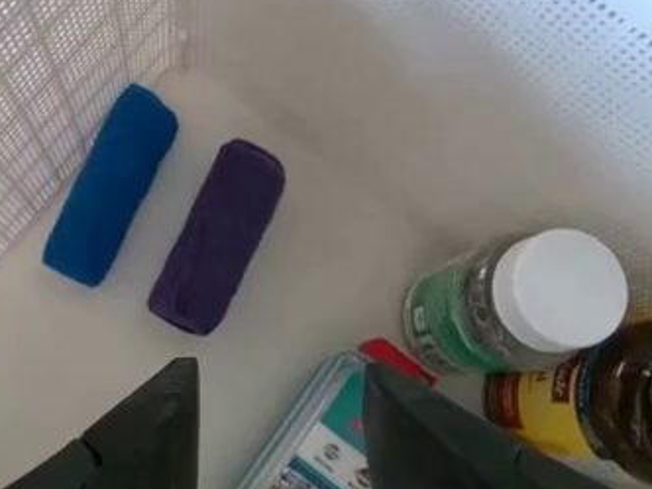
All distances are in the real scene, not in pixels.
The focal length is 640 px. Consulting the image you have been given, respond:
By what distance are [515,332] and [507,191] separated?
0.064 meters

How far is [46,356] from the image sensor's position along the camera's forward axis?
32.5 centimetres

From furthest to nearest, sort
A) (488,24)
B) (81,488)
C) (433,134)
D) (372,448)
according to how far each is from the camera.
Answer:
1. (433,134)
2. (488,24)
3. (372,448)
4. (81,488)

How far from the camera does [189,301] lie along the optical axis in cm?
32.2

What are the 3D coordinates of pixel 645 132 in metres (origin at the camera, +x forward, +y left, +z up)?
(0.230, -0.104, 0.036)

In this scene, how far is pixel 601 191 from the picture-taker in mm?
262

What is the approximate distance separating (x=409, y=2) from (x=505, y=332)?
0.136 meters

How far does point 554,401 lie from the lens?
0.303 meters

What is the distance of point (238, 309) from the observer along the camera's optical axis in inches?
14.00

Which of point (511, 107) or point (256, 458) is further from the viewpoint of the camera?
point (256, 458)

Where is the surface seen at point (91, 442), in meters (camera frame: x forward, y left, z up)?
(0.069, 0.027, -0.023)

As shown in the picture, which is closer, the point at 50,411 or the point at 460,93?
the point at 460,93

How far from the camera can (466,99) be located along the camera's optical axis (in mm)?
262

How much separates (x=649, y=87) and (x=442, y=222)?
0.490 feet

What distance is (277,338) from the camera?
1.170 ft

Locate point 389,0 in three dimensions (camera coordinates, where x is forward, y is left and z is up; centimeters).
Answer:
(24.0, -2.2, 8.7)

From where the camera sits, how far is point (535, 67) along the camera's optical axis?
232 millimetres

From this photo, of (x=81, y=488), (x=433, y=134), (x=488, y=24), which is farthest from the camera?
(x=433, y=134)

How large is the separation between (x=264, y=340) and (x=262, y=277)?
36 mm

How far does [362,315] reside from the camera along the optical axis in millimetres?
370

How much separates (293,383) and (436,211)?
4.77 inches

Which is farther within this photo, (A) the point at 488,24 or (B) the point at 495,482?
(A) the point at 488,24

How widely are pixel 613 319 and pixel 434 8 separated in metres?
0.141
